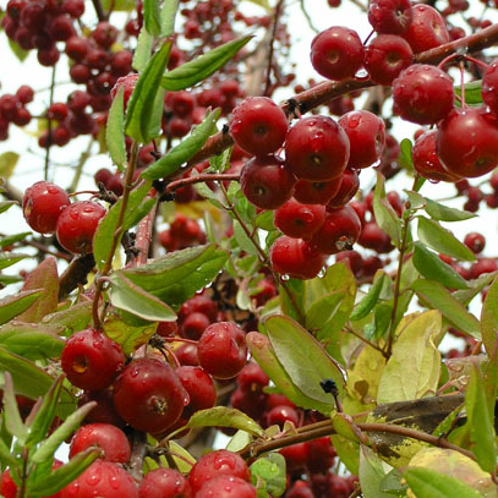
(1) Guess how far the cluster of red berries at (61, 215) is from the lens. Give it in cm.
Solution: 23.7 centimeters.
(2) Determine the physical width of the red fruit at (149, 395). Give it in cm.
Solution: 1.3 centimeters.
(3) Before I go further, how long is the cluster of red berries at (61, 215) in cm?
Solution: 1.7 centimeters.
(4) Length of the straight line joining the cluster of red berries at (61, 215) and the red fruit at (149, 395) in cm?
Solution: 5.2 centimeters.
